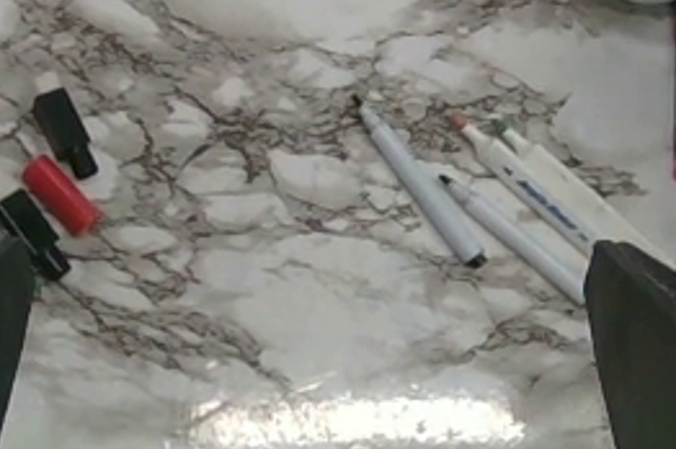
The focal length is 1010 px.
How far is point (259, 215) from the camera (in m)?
0.40
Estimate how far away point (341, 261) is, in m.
0.40
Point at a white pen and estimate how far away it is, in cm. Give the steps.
Position in the image: (432, 199)
Edges: (358, 96), (480, 265)
Span in pixels = √((480 − 358)² + (265 − 96)²) = 208 px
Real span ≈ 8.7 cm
Distance from the camera = focal length × real span ÷ span in pixels = 1010 × 8.7 ÷ 208 = 42.2 cm
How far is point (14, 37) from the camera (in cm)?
38.3
